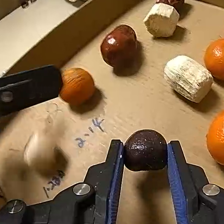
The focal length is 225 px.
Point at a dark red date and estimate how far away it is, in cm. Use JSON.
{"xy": [145, 149], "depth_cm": 11.4}
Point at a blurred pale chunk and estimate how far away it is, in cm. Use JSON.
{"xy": [42, 147], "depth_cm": 14.8}
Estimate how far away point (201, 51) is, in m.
0.197
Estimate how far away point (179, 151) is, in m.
0.106
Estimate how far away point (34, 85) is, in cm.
10.8
